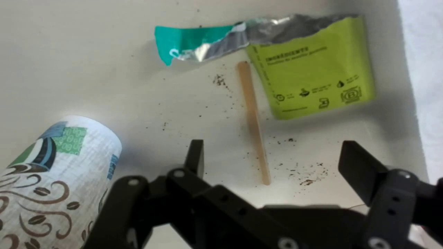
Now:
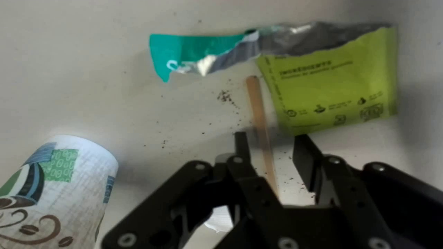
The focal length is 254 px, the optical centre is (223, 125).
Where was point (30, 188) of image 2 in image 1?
[43, 157]
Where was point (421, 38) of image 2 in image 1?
[385, 30]
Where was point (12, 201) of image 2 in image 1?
[28, 167]
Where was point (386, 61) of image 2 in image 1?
[356, 49]
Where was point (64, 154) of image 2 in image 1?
[74, 131]
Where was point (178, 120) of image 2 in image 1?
[177, 103]
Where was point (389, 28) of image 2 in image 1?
[354, 18]
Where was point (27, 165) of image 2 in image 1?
[41, 139]
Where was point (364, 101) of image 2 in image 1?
[342, 84]
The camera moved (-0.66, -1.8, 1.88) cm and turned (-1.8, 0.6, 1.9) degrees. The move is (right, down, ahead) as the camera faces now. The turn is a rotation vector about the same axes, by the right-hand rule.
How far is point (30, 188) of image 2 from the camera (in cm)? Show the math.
Match in image 1: (43, 157)
Lens distortion: small
Corrected for the turn = (43, 157) rotated by (1.8, -0.6, -1.9) degrees = (41, 155)
Disparity in y = 155 - 188 = -33 px
Pixels from centre = 155 - 125 = 30 px
Depth = (focal length * move down - pixels from centre * move ahead) / disparity = (254 * (-1.8) - 30 * 1.88) / (-33) = (-457.2 - 56.4) / (-33) = -513.6 / (-33) = 15.6 cm
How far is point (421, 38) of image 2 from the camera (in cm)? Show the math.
Match in image 1: (385, 30)
Lens distortion: small
Corrected for the turn = (385, 30) rotated by (1.8, -0.6, -1.9) degrees = (380, 16)
Disparity in x = 380 - 421 = -41 px
Pixels from centre = 380 - 223 = 157 px
Depth = (focal length * move right - pixels from centre * move ahead) / disparity = (254 * (-0.66) - 157 * 1.88) / (-41) = (-167.64 - 295.16) / (-41) = -462.8 / (-41) = 11.3 cm
